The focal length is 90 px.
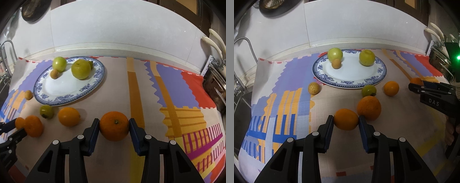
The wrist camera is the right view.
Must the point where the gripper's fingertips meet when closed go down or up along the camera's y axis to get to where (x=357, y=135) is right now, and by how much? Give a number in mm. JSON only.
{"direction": "down", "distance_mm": 29}

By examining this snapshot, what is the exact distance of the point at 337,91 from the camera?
187 mm

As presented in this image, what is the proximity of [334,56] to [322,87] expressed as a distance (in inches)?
4.20

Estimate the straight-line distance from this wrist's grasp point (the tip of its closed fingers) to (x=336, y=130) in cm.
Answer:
2.7

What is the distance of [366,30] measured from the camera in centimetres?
27.7

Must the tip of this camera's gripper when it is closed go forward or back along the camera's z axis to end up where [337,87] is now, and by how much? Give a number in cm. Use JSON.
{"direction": "forward", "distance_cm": 6.4}

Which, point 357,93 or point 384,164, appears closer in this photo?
point 384,164

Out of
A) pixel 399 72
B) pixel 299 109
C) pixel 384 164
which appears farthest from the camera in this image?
pixel 399 72

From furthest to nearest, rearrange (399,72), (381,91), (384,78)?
(399,72) > (384,78) > (381,91)

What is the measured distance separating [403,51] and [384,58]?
190 mm

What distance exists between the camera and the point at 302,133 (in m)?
0.127

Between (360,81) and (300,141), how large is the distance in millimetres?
167

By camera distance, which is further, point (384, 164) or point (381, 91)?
point (381, 91)

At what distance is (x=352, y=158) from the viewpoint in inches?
4.06

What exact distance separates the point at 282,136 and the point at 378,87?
0.759 feet

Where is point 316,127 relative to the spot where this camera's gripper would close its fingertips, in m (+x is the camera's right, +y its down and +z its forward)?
(-0.050, 0.020, 0.005)

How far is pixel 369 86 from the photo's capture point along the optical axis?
0.532 feet

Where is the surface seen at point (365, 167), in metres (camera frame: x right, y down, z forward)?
(0.028, 0.105, 0.091)

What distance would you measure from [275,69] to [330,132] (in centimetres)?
37.1

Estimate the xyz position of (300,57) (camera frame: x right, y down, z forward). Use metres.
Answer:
(-0.187, -0.159, 0.302)

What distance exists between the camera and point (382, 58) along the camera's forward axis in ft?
0.971

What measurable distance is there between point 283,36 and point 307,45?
0.426 feet

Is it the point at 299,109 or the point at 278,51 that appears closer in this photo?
the point at 299,109

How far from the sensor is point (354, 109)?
15.8 centimetres

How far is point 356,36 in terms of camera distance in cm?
29.9

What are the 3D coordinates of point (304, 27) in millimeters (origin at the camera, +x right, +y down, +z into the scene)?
(-160, -261, 227)

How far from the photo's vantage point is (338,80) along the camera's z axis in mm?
199
